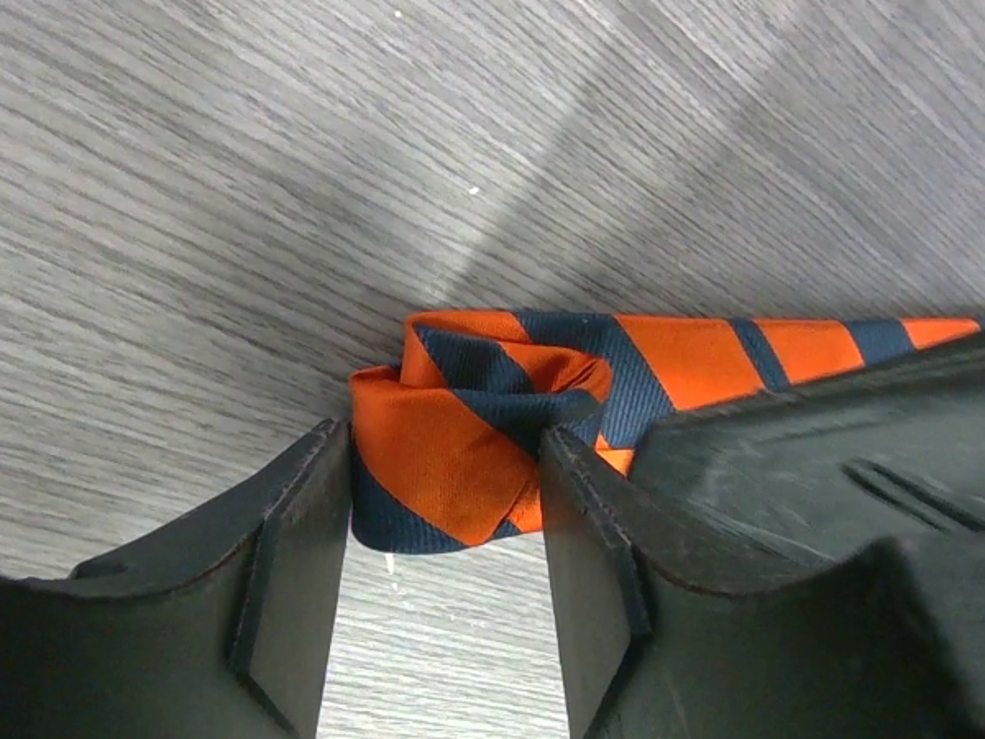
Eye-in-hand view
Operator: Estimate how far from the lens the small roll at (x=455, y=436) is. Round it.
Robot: The small roll at (x=455, y=436) appears at a camera distance of 0.14 metres.
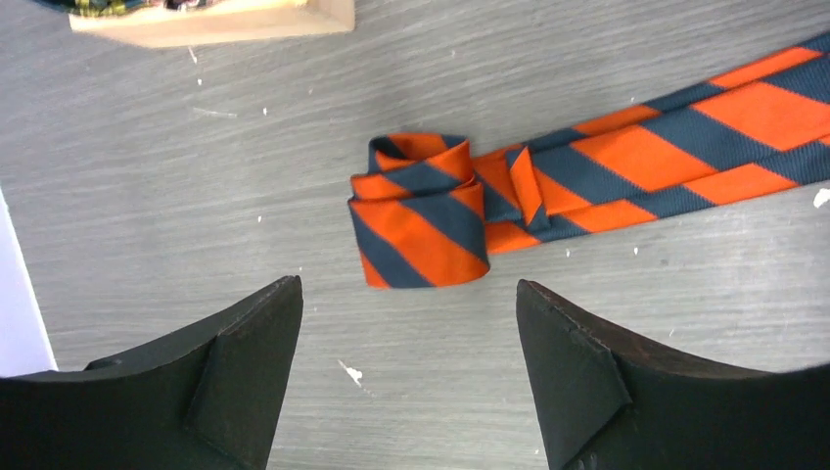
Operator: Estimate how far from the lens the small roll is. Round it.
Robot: The small roll appears at a camera distance of 0.21 metres.
